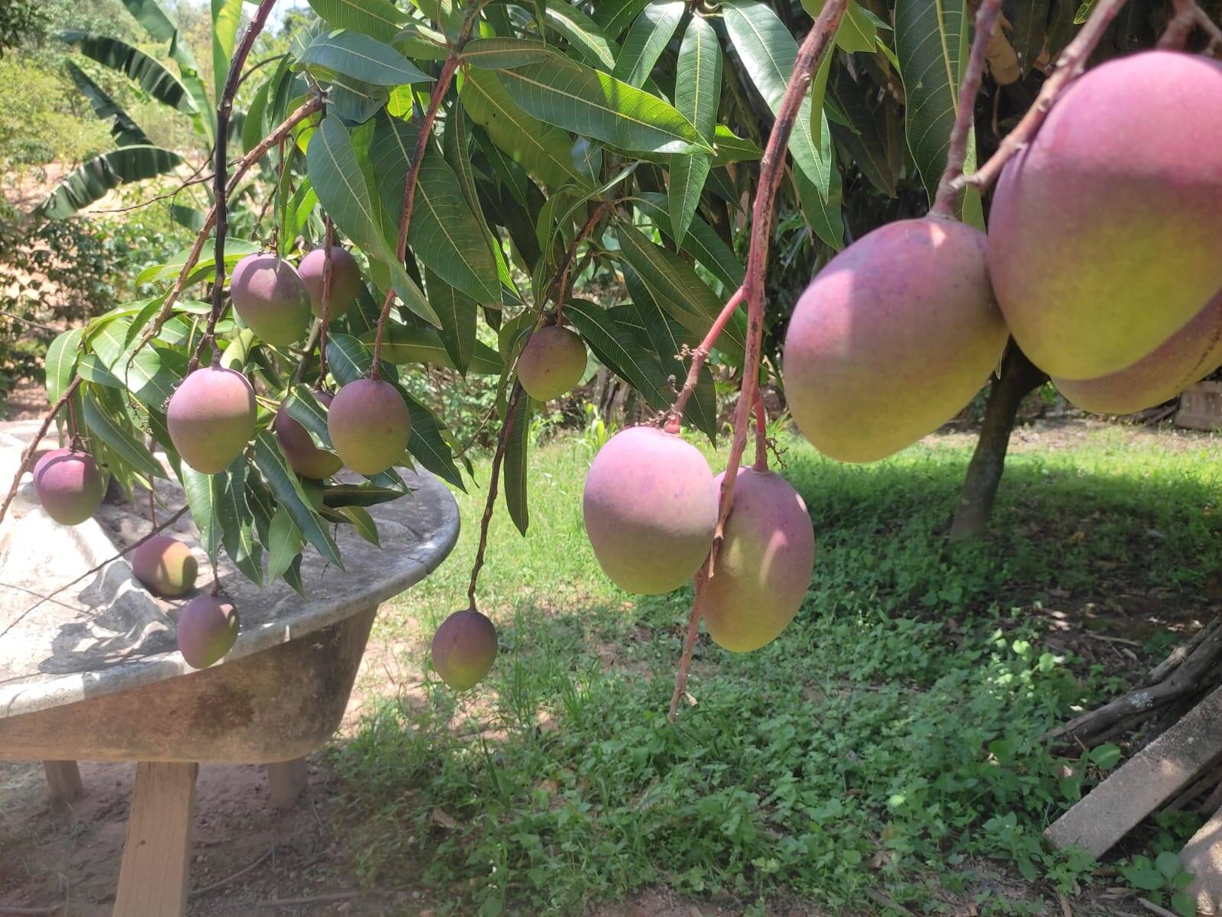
farther item, the tree trunk at pixel (993,444) vs the purple-blushed mango at pixel (892,339) = tree trunk
depth reading for the mango leaf at pixel (699,113) (cm) = 96.5
width across the reddish stem at pixel (702,358) (cm) = 0.8
width of the thin branch at pixel (492,492) (cm) = 0.4
true width of the purple-blushed mango at pixel (892,339) (cm) = 9.0
